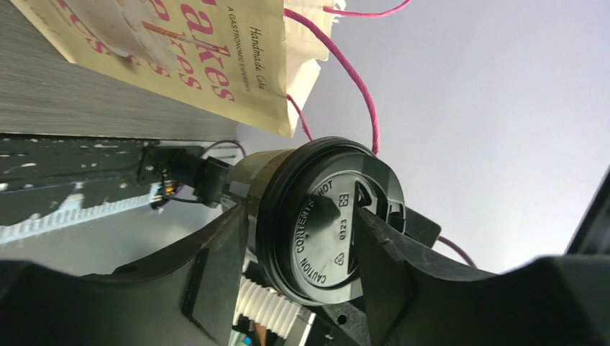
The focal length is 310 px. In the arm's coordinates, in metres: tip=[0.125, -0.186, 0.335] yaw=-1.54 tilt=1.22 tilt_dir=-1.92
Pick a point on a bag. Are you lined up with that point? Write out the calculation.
Bag: pixel (212, 53)
Going straight down, the gripper lands at: (299, 212)
Offset right in the picture ≈ 0.097 m (measured in the arm's xy plane; from this camera angle, the point appears left of the landing spot)
Offset up in the picture ≈ -0.043 m (measured in the arm's xy plane; from this camera angle, the point appears above the landing spot)
Picture right, in the arm's axes = (cos(yaw), sin(yaw)) = (cos(-1.54), sin(-1.54)) = (0.031, -1.000)
Picture up, in the arm's axes = (-sin(yaw), cos(yaw)) = (1.000, 0.031)
Move = offset right * picture right + offset up * picture up = 0.097 * (0.031, -1.000) + (-0.043) * (1.000, 0.031) = (-0.040, -0.098) m
Target = tip + move = (0.125, -0.186) + (-0.040, -0.098) = (0.085, -0.284) m
Length of the move = sqrt((-0.040)^2 + (-0.098)^2) = 0.106 m
Lined up (within 0.02 m)? 0.106 >= 0.02, so no
